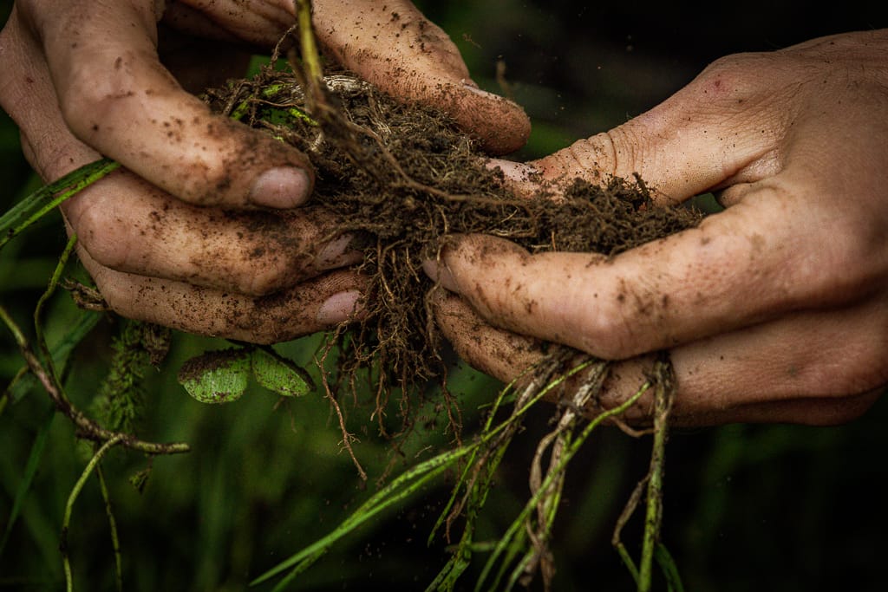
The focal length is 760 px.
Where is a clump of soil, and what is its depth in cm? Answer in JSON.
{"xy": [422, 207], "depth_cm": 16.2}
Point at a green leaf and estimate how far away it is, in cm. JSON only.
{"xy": [217, 375], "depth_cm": 17.6}
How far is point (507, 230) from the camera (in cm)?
16.3
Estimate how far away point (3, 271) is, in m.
0.237
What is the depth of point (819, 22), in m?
0.223
